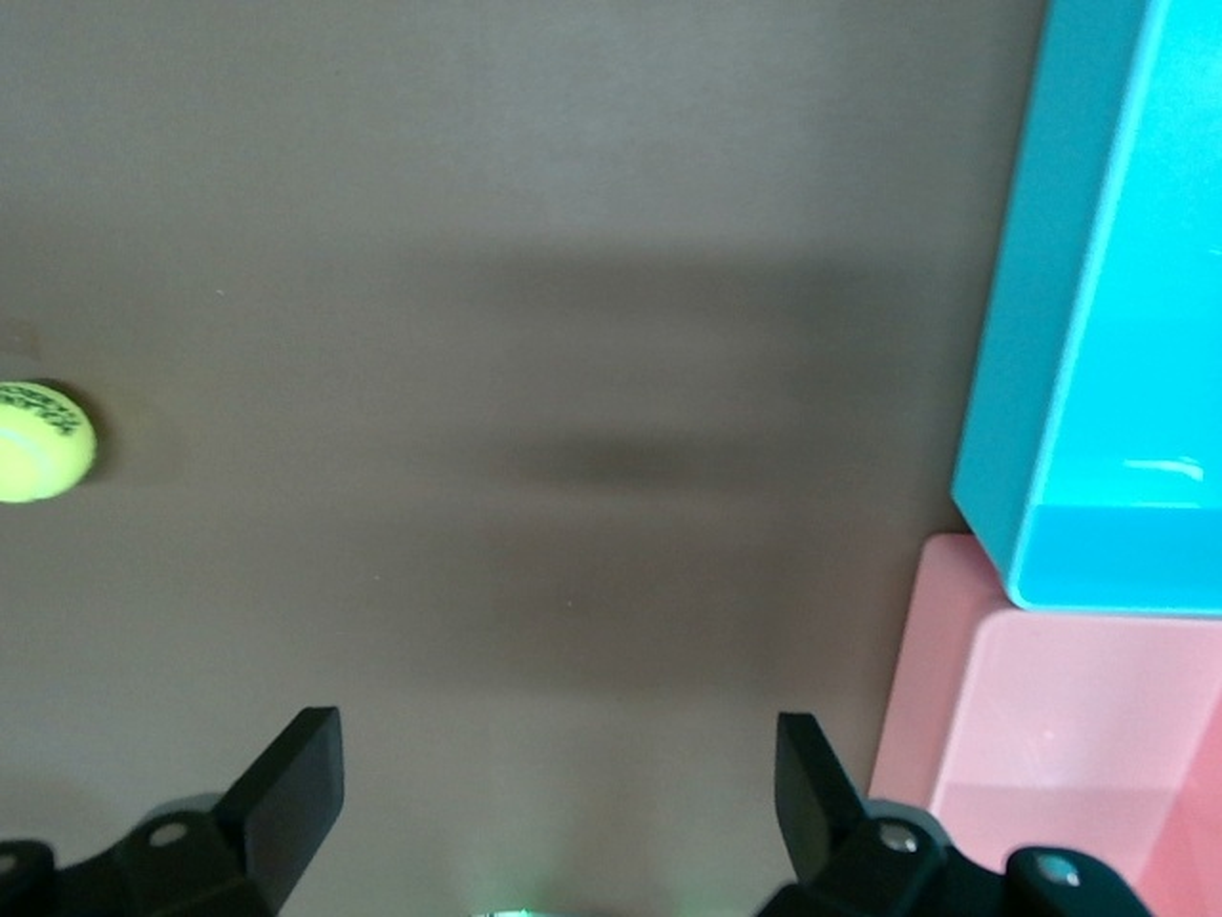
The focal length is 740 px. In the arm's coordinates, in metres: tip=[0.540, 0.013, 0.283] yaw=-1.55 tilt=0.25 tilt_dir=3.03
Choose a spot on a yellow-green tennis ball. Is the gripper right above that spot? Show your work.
Yellow-green tennis ball: pixel (48, 440)
Where the gripper would land: (608, 392)
Offset right in the image: about -0.303 m
Offset up in the image: about -0.015 m
Image right, in the arm's axes = (cos(yaw), sin(yaw)) = (cos(-1.55), sin(-1.55)) = (0.021, -1.000)
Image up, in the arm's axes = (-sin(yaw), cos(yaw)) = (1.000, 0.021)
Move = offset right * image right + offset up * image up = -0.303 * (0.021, -1.000) + (-0.015) * (1.000, 0.021) = (-0.021, 0.303) m
New position = tip + move = (0.540, 0.013) + (-0.021, 0.303) = (0.519, 0.316) m
Distance to move = sqrt((-0.021)^2 + 0.303^2) = 0.304 m
Lined up (within 0.02 m)? 0.304 >= 0.02, so no
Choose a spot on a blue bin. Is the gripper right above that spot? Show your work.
Blue bin: pixel (1089, 476)
Where the gripper would land: (608, 392)
Offset right in the image: about 0.288 m
Offset up in the image: about -0.053 m
Image right, in the arm's axes = (cos(yaw), sin(yaw)) = (cos(-1.55), sin(-1.55)) = (0.021, -1.000)
Image up, in the arm's axes = (-sin(yaw), cos(yaw)) = (1.000, 0.021)
Move = offset right * image right + offset up * image up = 0.288 * (0.021, -1.000) + (-0.053) * (1.000, 0.021) = (-0.047, -0.289) m
New position = tip + move = (0.540, 0.013) + (-0.047, -0.289) = (0.493, -0.276) m
Distance to move = sqrt((-0.047)^2 + (-0.289)^2) = 0.293 m
Lined up (within 0.02 m)? 0.293 >= 0.02, so no
